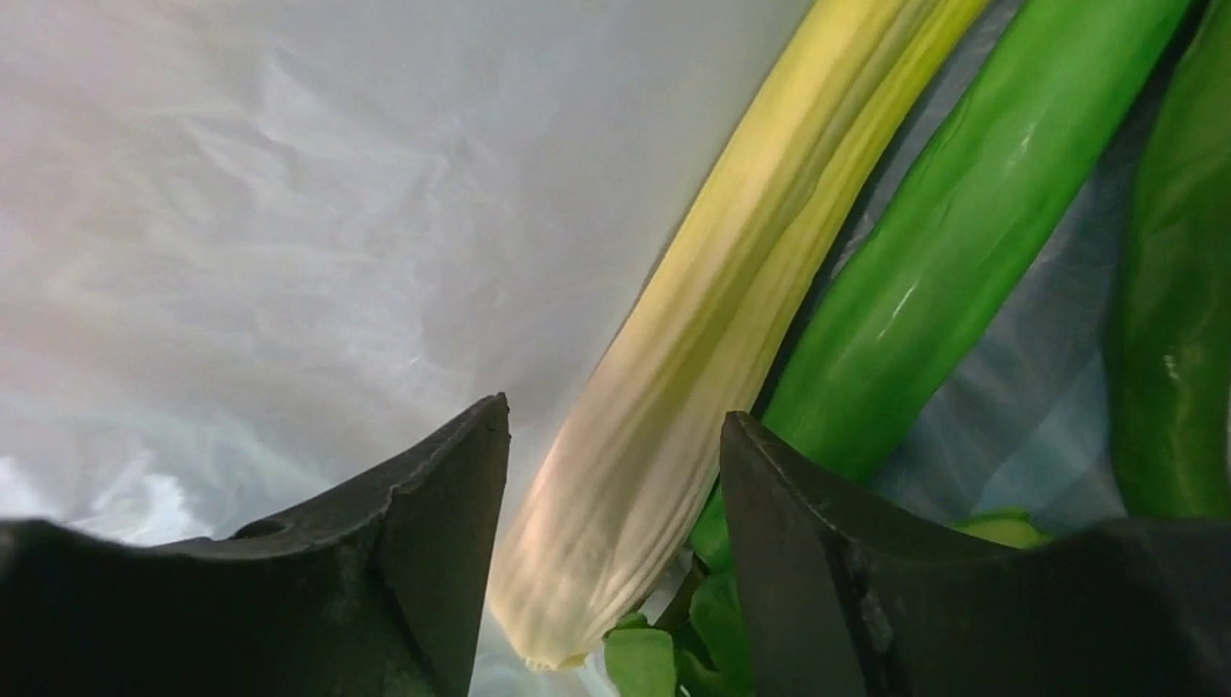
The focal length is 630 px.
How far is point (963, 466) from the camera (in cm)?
15.6
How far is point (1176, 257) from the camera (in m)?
0.12
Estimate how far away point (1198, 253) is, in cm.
11.5
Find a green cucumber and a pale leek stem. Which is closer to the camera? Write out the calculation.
Green cucumber: pixel (958, 218), depth ≈ 13.1 cm
Pale leek stem: pixel (683, 378), depth ≈ 15.8 cm
Depths: 13.1 < 15.8
Answer: green cucumber
